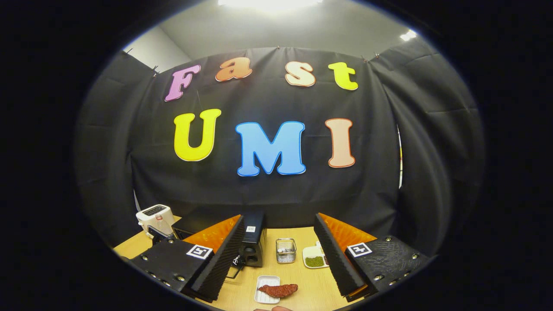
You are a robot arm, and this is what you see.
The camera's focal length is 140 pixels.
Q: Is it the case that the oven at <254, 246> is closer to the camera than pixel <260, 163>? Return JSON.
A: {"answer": true}
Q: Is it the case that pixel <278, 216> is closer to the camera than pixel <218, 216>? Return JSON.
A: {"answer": false}
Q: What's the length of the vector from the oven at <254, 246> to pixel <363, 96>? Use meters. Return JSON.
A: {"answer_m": 0.986}
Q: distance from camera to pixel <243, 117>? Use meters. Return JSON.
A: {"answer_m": 0.631}
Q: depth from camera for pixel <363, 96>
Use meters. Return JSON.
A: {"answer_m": 0.639}
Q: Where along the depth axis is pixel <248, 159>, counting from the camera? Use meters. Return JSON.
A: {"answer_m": 0.628}
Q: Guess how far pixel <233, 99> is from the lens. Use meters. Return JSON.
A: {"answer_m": 0.630}
